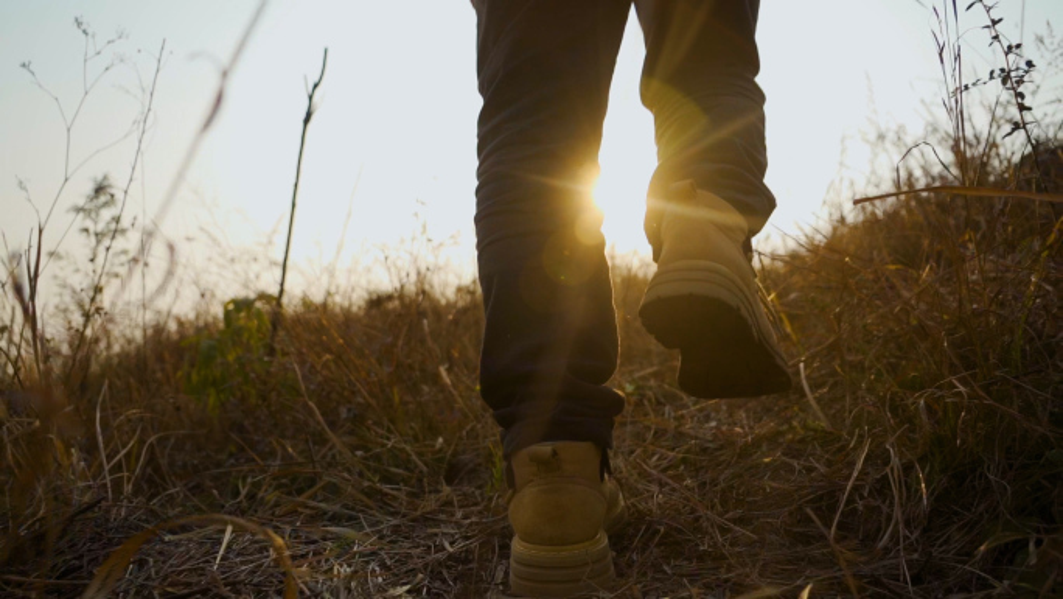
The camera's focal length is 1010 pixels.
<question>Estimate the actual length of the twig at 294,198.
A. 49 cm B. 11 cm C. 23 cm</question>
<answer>A.</answer>
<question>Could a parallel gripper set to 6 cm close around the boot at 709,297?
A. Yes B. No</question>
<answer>B.</answer>
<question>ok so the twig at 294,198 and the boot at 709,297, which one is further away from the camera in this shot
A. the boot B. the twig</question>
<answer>B.</answer>
